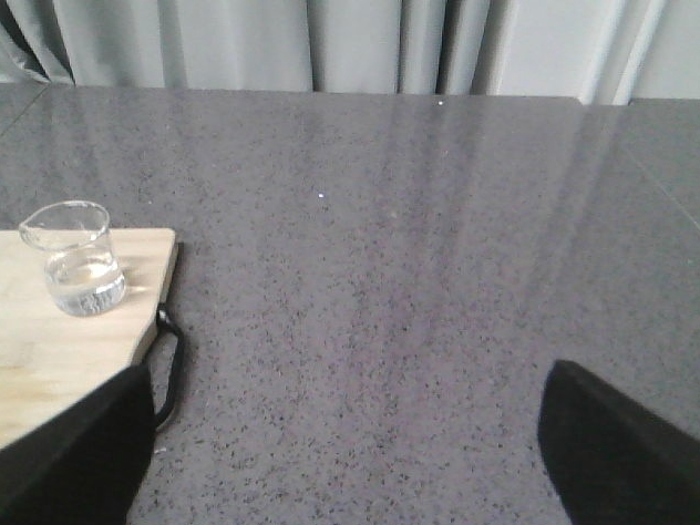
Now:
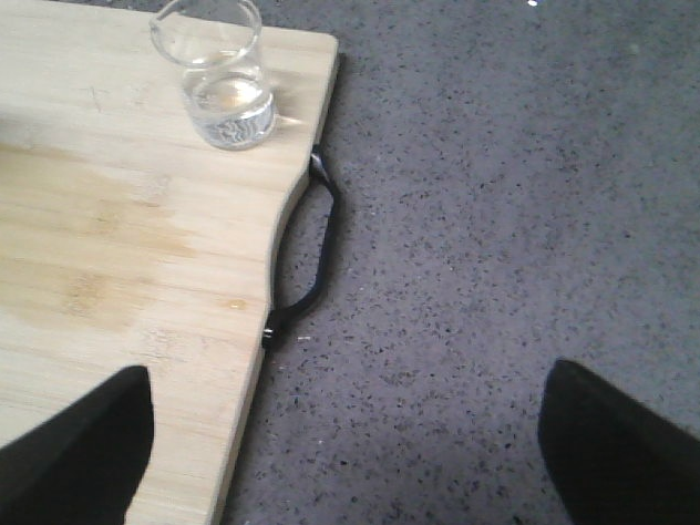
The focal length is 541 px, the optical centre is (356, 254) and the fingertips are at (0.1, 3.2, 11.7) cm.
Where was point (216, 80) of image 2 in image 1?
[73, 266]
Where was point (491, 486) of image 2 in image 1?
out of view
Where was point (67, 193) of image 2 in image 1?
out of view
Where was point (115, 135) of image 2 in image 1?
out of view
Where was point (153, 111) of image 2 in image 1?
[18, 298]
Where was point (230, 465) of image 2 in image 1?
out of view
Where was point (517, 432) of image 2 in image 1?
[343, 480]
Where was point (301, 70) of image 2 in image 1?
[147, 254]
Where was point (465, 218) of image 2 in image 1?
[287, 337]
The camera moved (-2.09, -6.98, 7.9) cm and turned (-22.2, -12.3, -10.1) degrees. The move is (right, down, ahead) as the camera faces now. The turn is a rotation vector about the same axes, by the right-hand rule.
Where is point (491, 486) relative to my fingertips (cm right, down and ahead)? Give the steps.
In image 1: out of view, so can't triangulate
Depth ≈ 22.1 cm
Right of the camera = (x - centre x) * depth / focal length = (491 - 356) * 22.1 / 541 = 5.5 cm
Down from the camera = (y - centre y) * depth / focal length = (486 - 254) * 22.1 / 541 = 9.5 cm
From the fingertips = (right, down, depth) - fingertips = (5.5, 9.5, 22.1) - (0.1, 3.2, 11.7) = (5.4, 6.3, 10.4) cm
Would closing now pinch that exact spot? no
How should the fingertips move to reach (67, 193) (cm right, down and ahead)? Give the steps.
In image 1: out of view, so can't triangulate
Depth ≈ 27.0 cm
Right of the camera = (x - centre x) * depth / focal length = (67 - 356) * 27.0 / 541 = -14.4 cm
Down from the camera = (y - centre y) * depth / focal length = (193 - 254) * 27.0 / 541 = -3.0 cm
From the fingertips = (right, down, depth) - fingertips = (-14.4, -3.0, 27.0) - (0.1, 3.2, 11.7) = (-14.5, -6.2, 15.3) cm
Would closing now pinch that exact spot? no
